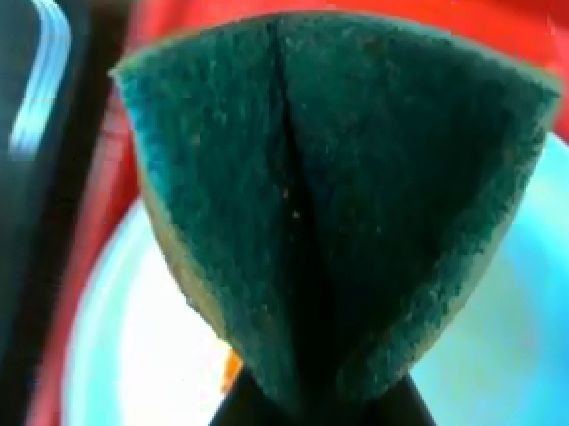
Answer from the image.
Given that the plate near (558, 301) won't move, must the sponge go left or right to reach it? right
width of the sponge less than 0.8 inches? no
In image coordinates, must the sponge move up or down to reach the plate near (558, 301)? down
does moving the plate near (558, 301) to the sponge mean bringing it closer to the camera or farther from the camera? closer
